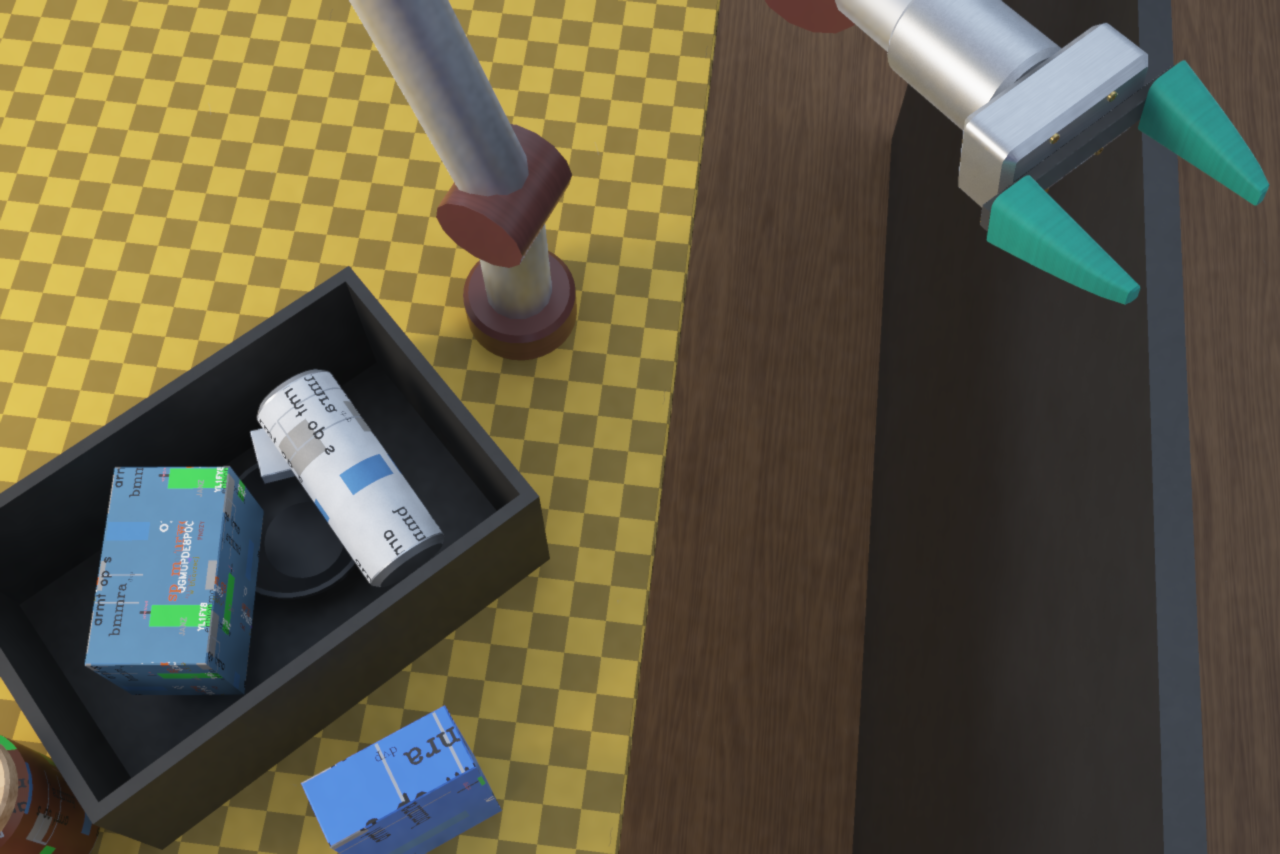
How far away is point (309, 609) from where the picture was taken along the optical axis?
911 millimetres

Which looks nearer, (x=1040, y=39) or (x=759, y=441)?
(x=1040, y=39)

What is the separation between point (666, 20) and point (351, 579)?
0.512m

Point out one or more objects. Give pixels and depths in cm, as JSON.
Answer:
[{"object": "box", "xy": [403, 791], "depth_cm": 71.3}]

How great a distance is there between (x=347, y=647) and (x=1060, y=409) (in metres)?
0.483

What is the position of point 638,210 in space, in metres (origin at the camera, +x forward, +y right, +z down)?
(1.038, -0.001, -0.162)

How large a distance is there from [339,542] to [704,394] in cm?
99.8

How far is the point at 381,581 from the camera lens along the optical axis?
83.1cm

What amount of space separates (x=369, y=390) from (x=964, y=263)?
2.063 feet

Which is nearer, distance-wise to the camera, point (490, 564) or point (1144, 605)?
point (1144, 605)

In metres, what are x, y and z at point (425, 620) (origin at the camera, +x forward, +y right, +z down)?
(0.854, -0.132, 0.119)

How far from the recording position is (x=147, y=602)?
0.791m

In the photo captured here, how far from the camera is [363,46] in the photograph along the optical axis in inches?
43.15

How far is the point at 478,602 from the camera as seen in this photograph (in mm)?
897

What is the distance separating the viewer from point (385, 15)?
2.320 ft

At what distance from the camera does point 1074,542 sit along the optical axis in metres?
0.850

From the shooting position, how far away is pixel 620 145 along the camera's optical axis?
1.060m

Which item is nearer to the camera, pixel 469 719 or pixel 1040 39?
pixel 1040 39
